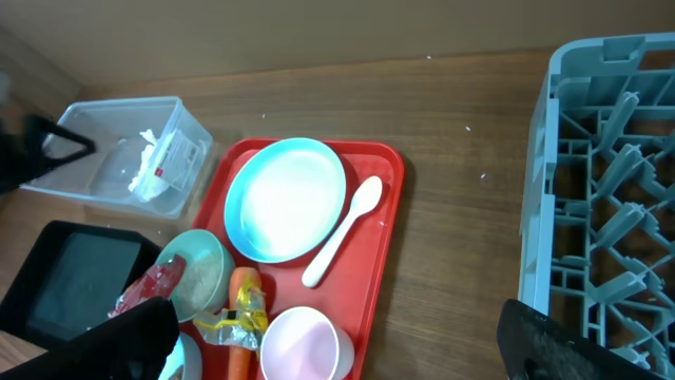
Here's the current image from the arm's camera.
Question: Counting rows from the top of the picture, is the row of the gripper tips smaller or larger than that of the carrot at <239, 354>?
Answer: smaller

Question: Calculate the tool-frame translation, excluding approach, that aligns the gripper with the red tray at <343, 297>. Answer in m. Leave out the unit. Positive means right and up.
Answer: 0.009, -0.207

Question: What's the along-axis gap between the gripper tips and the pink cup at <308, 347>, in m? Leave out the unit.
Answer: 0.166

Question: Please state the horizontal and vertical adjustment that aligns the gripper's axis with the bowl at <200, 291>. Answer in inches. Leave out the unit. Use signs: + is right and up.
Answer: -7.0, -9.5

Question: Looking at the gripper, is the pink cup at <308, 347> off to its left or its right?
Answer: left

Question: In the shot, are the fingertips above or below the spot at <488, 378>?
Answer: above

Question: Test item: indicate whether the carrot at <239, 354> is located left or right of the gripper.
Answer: left

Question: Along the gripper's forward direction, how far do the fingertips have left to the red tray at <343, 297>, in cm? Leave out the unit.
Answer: 23.7

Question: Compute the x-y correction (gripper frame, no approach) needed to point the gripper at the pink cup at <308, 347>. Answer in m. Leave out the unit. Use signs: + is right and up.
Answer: -0.026, -0.208

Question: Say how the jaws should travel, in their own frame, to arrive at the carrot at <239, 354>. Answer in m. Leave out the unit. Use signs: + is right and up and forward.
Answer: -0.108, -0.261, 0.202

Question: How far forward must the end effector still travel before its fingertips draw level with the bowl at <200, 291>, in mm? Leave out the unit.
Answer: 283

